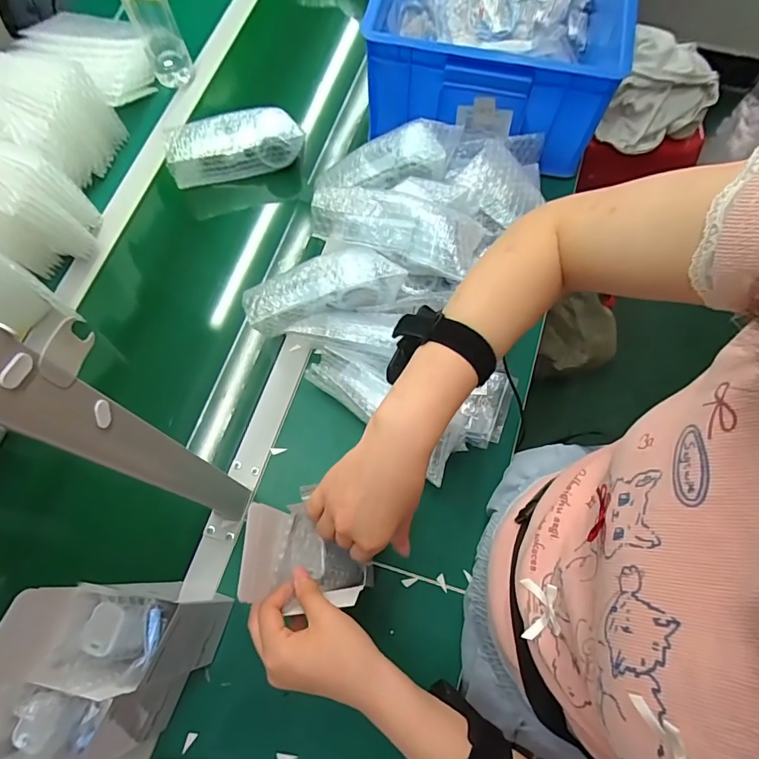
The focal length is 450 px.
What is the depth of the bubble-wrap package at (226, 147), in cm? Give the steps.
Endpoints: (165, 161), (304, 133)
Actual span ≈ 22.0 cm
Span in pixels = √((304 - 165)² + (161 - 133)²) = 142 px
Depth = focal length × actual span / span in pixels = 450 × 22.0 / 142 = 69.7 cm
